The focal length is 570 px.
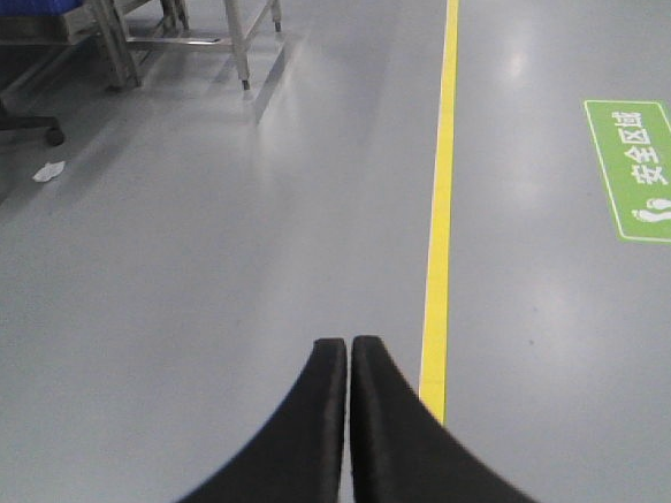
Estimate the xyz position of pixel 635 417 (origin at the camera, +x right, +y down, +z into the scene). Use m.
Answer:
(0.617, 0.341, 1.175)

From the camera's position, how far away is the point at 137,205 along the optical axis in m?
1.79

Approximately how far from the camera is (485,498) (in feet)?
0.21

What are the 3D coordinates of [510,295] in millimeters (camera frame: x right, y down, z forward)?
(441, 110, 1430)

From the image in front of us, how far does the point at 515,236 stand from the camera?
1.58 m

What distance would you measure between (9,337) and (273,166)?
90.4 cm

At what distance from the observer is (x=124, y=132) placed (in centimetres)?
211.5

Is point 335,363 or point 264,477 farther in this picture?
point 335,363

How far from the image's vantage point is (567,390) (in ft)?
4.03

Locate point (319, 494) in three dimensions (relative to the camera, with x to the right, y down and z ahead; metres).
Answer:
(-0.002, 0.027, 0.065)

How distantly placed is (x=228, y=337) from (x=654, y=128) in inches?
62.90

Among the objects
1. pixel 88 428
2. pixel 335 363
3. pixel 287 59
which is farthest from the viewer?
pixel 287 59

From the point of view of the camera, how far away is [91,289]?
1.54 metres

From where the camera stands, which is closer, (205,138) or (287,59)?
(205,138)

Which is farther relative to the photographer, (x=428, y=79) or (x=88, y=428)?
(x=428, y=79)

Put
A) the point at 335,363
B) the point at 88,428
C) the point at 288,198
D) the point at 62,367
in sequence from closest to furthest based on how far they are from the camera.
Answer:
1. the point at 335,363
2. the point at 88,428
3. the point at 62,367
4. the point at 288,198

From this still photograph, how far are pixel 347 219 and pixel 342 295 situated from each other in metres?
0.30

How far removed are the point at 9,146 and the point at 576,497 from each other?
82.82 inches

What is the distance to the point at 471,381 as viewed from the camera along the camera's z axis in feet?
4.12

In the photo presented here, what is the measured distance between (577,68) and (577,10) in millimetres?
610

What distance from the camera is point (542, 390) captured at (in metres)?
1.23

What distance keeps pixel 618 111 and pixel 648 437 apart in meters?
1.31

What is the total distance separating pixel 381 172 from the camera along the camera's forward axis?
1.84m
